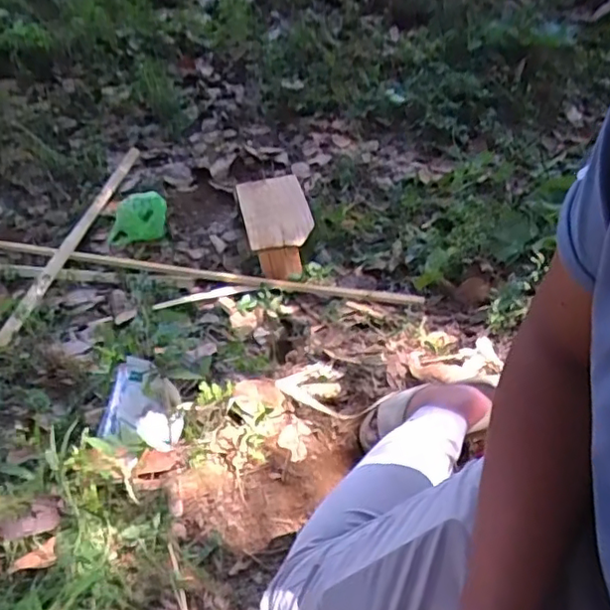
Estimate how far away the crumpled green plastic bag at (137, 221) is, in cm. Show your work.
Opposite edges: (110, 232), (165, 231)
Physical size ≈ 17.5 cm
Size in the image = √((165 − 110)² + (232 − 231)²) = 55 px
Focal length ≈ 610 px
Depth = focal length × physical size ÷ size in the image = 610 × 17.5 ÷ 55 = 194.1 cm
